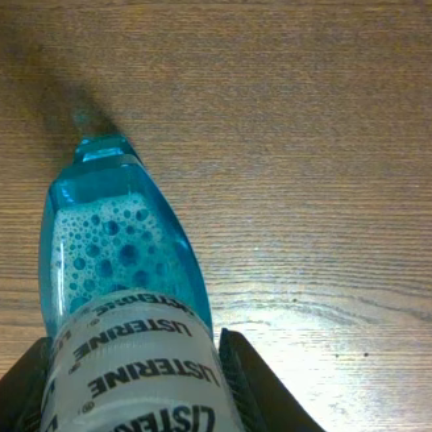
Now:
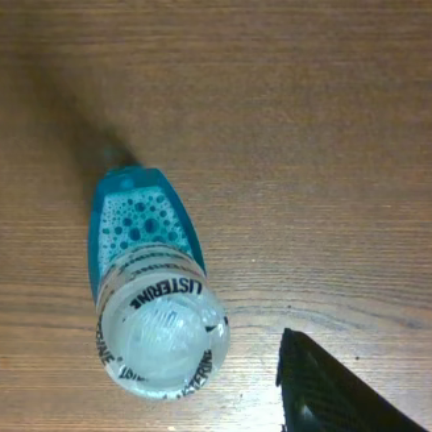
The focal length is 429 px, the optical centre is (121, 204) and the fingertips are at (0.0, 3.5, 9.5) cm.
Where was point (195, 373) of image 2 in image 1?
out of view
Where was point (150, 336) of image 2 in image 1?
out of view
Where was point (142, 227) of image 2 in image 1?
[116, 257]
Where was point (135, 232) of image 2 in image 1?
[104, 265]
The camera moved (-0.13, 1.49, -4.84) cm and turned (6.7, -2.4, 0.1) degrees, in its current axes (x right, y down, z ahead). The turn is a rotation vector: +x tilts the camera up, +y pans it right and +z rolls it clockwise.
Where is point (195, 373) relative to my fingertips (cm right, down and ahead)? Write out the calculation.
In image 1: out of view, so can't triangulate
Depth ≈ 9.9 cm
Right of the camera = (x − centre x) × depth / focal length = (195 − 121) × 9.9 / 429 = 1.7 cm
Down from the camera = (y − centre y) × depth / focal length = (373 − 204) × 9.9 / 429 = 3.9 cm
Offset = (right, down, depth) − fingertips = (1.7, 3.9, 9.9) − (0.0, 3.5, 9.5) = (1.7, 0.4, 0.4) cm
Between the fingers? yes
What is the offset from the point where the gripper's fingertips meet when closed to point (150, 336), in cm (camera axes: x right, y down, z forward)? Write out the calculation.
In image 1: out of view, so can't triangulate
Depth ≈ 9.8 cm
Right of the camera = (x − centre x) × depth / focal length = (150 − 121) × 9.8 / 429 = 0.7 cm
Down from the camera = (y − centre y) × depth / focal length = (336 − 204) × 9.8 / 429 = 3.0 cm
Offset = (right, down, depth) − fingertips = (0.7, 3.0, 9.8) − (0.0, 3.5, 9.5) = (0.7, -0.5, 0.3) cm
Between the fingers? yes
